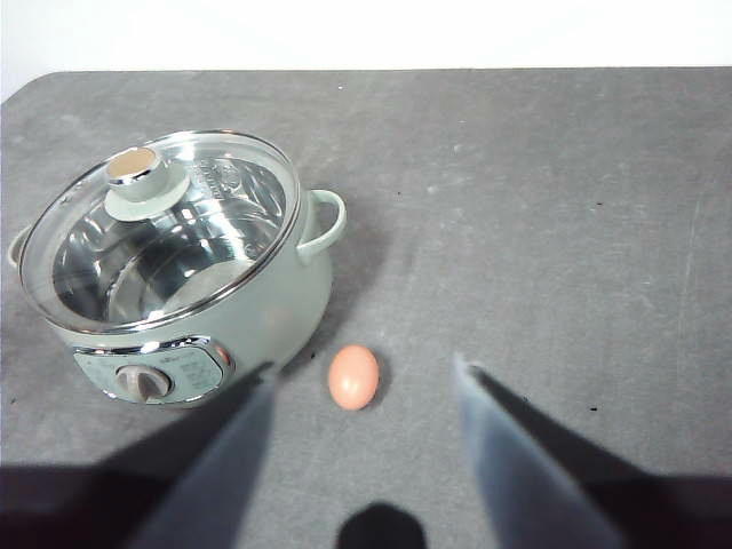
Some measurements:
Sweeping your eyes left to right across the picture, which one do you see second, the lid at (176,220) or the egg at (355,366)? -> The egg.
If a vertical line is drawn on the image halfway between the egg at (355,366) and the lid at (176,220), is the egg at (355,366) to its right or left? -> Right.
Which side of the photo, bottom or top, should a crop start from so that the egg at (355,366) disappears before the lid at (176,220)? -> Bottom.
